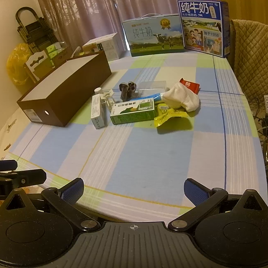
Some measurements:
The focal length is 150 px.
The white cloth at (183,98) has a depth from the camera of 35.4 cm.
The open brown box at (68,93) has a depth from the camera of 45.3 cm.
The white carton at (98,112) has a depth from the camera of 40.0 cm.
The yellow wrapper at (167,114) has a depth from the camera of 35.5 cm.
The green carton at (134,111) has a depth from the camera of 38.0 cm.
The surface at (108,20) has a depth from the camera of 140.7 cm.
